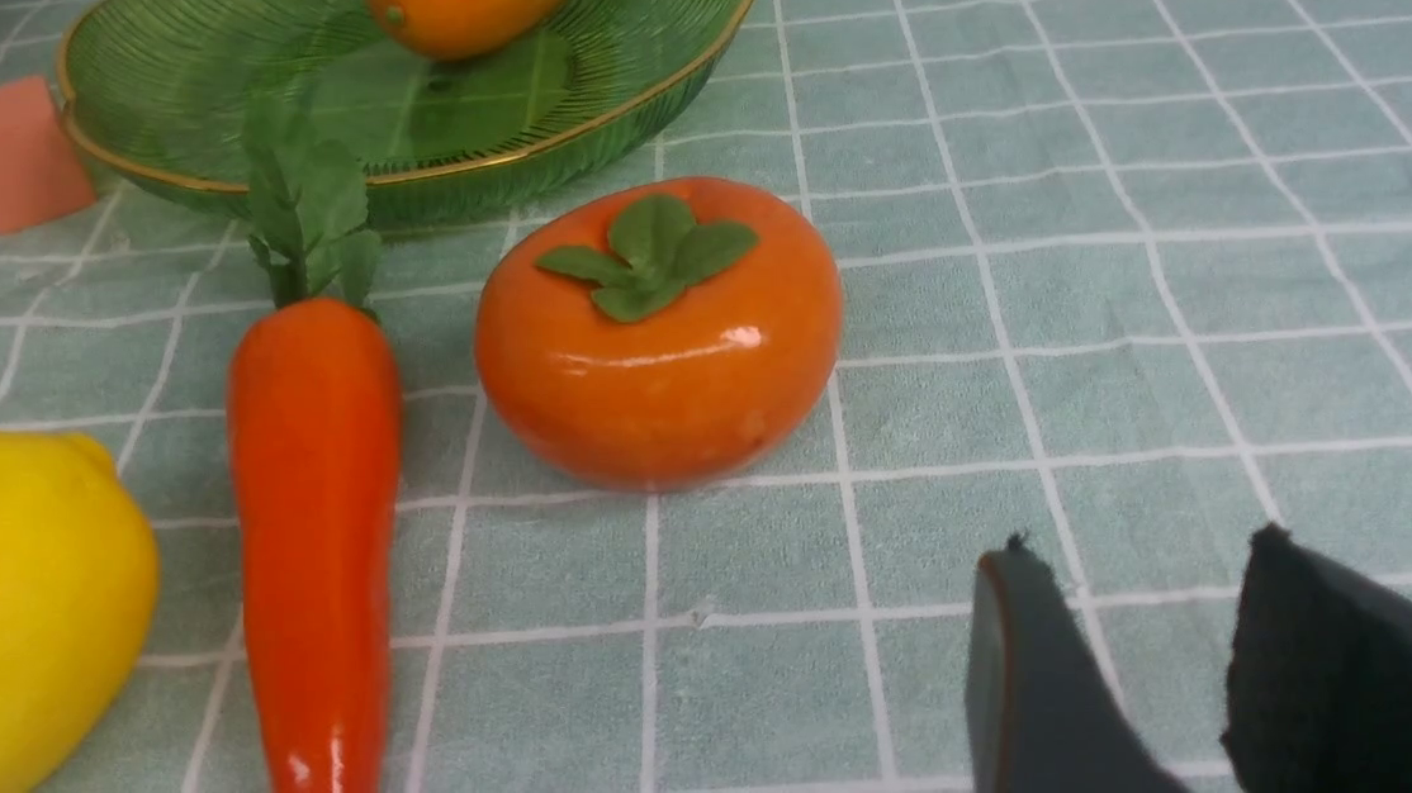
### Which is horizontally closer to the image's right edge, the persimmon at 661,309 or the carrot at 317,398?
the persimmon

### Is it wrong to say that the persimmon at 661,309 sits right of the carrot at 317,398 from the camera's point of view?
no

